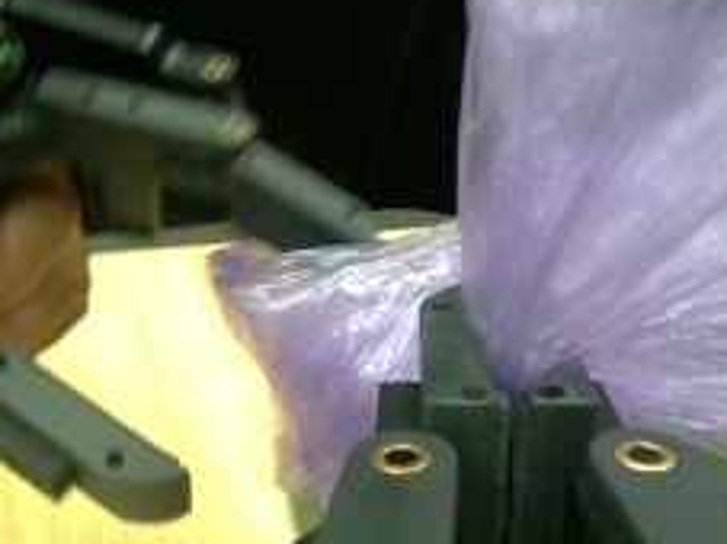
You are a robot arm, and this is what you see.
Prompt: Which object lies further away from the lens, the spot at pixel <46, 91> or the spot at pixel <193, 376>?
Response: The spot at pixel <193, 376>.

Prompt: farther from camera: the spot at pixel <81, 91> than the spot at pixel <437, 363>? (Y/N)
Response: Y.

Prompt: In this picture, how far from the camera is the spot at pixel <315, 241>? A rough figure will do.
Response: About 0.17 meters.

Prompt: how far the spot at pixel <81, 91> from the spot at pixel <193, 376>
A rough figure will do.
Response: About 0.32 meters.

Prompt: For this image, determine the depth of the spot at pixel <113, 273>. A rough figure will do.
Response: About 0.54 meters.

